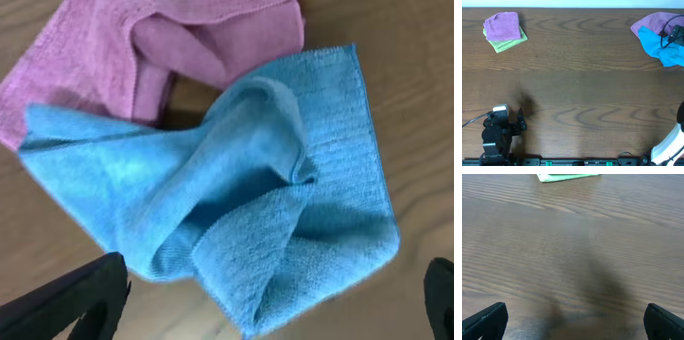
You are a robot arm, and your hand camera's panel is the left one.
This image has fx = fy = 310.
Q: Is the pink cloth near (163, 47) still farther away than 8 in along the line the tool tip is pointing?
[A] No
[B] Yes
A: A
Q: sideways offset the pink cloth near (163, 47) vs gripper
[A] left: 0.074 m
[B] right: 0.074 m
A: A
